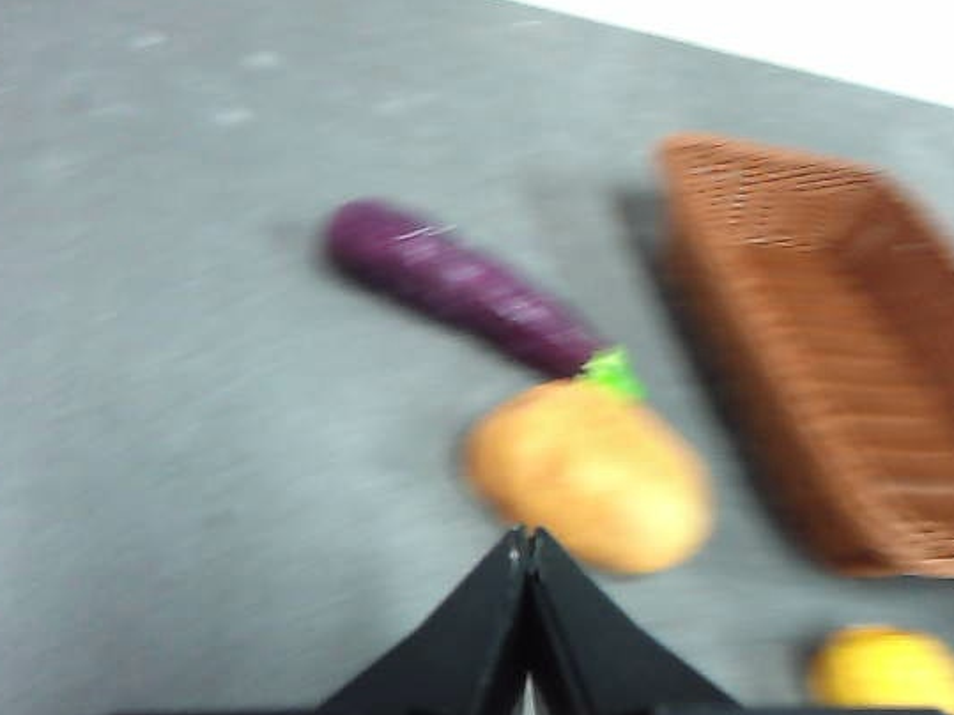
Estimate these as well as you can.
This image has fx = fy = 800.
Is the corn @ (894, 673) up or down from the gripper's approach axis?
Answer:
Down
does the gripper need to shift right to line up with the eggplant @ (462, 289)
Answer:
No
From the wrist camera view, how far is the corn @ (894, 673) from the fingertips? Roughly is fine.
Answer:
Approximately 22 centimetres
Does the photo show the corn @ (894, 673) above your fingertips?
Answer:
No
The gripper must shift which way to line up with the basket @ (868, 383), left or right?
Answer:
Right
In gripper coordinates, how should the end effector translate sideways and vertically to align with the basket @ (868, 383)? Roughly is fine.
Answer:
Right 20 centimetres; down 9 centimetres
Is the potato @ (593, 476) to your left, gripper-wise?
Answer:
No
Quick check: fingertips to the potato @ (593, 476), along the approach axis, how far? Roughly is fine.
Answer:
Approximately 14 centimetres
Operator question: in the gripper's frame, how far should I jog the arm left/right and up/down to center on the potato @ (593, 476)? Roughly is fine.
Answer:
Right 2 centimetres; down 6 centimetres
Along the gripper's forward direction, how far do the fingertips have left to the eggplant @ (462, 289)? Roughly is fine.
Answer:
Approximately 25 centimetres
